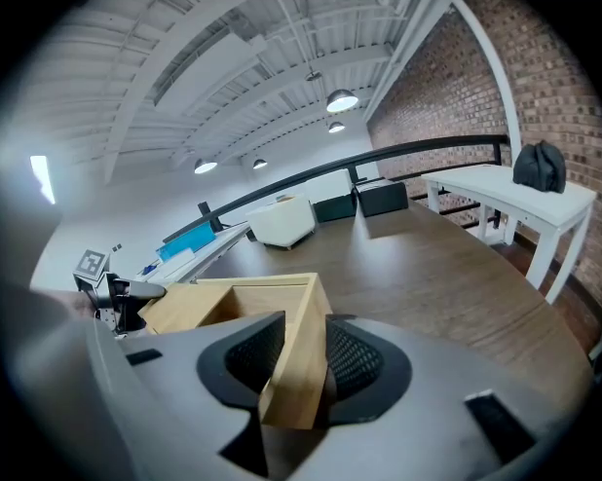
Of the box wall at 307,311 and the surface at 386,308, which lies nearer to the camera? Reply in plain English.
The box wall at 307,311.
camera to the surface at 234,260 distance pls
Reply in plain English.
Maybe 521 mm.
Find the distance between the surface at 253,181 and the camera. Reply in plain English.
Roughly 5740 mm from the viewpoint.
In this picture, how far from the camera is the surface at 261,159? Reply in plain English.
Estimated at 5242 mm.
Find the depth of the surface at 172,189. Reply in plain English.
The surface at 172,189 sits about 3183 mm away.
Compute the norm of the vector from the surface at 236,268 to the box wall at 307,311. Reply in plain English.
The distance is about 402 mm.
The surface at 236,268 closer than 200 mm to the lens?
No.
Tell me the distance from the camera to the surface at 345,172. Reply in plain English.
Its depth is about 512 mm.
